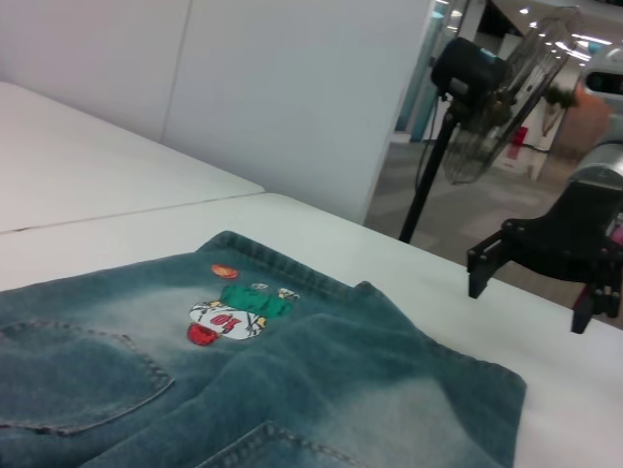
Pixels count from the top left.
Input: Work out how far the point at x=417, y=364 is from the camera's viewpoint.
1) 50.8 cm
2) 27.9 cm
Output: 1)
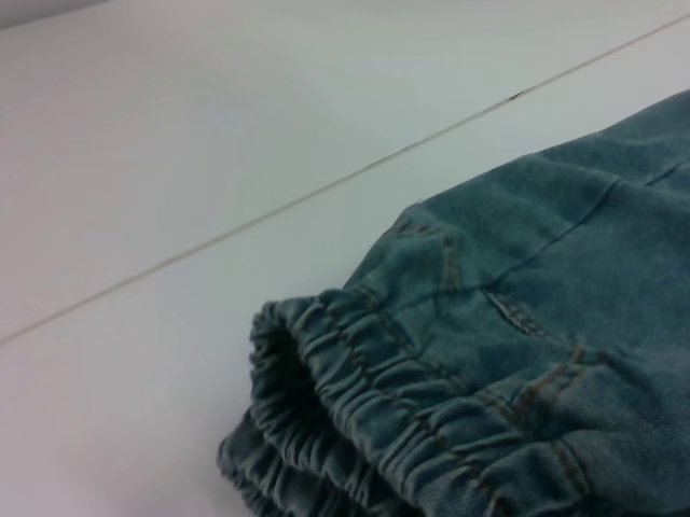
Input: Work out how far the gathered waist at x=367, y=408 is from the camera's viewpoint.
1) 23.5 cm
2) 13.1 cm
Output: 1)
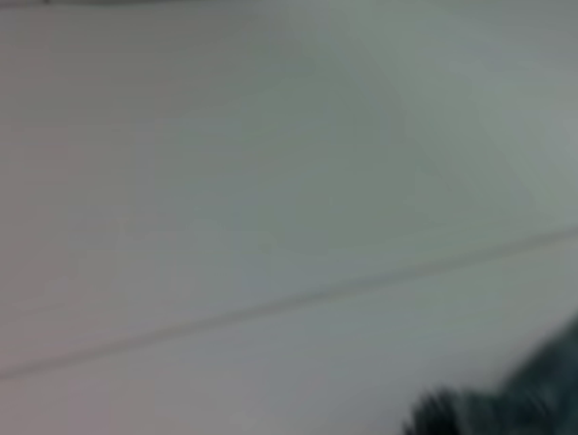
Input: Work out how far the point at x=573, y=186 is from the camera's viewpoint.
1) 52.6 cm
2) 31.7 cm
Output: 1)
